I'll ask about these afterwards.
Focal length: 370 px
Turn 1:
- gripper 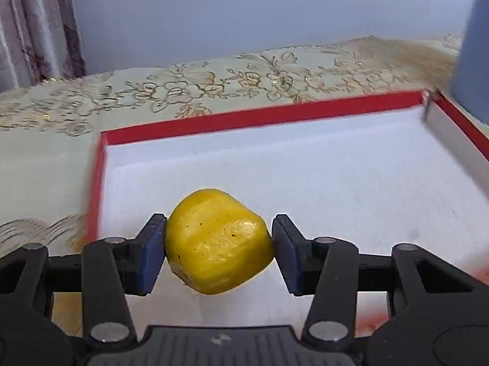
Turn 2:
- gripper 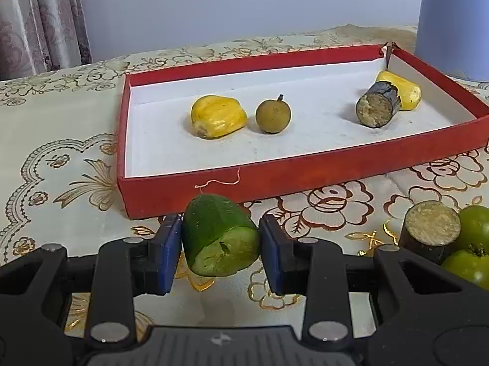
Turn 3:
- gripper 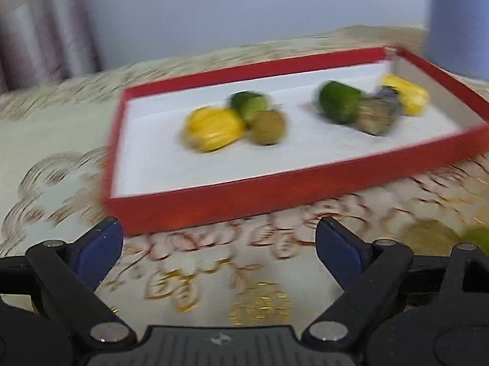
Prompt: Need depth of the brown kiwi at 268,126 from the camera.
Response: Its depth is about 11.7 inches.

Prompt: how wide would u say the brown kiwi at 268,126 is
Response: Looks like 1.1 inches.

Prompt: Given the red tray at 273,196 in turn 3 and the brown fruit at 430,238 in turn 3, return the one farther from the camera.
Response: Looks like the red tray.

